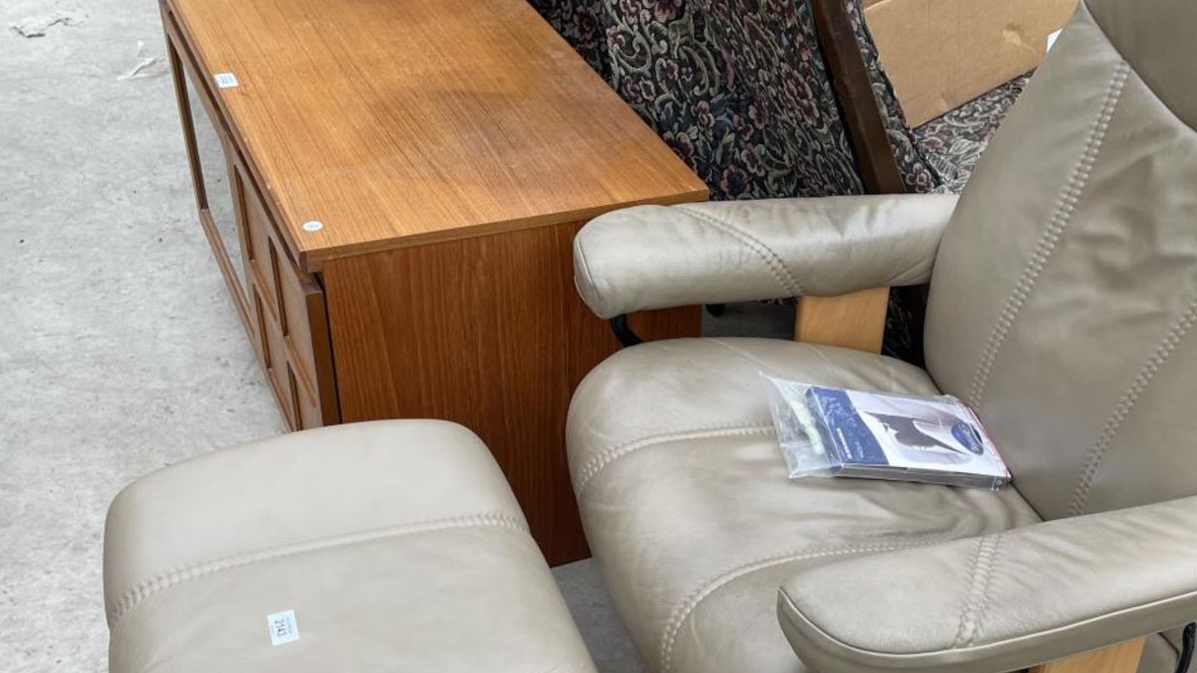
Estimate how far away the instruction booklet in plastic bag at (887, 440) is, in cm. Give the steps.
Opposite edges: (776, 431), (993, 443)
Physical size: about 25.6 cm
Apparent size = sqrt((993 - 776)^2 + (443 - 431)^2) = 217 px
Focal length: about 1320 px
Distance from the camera = focal length * physical size / apparent size = 1320 * 25.6 / 217 = 155.7 cm
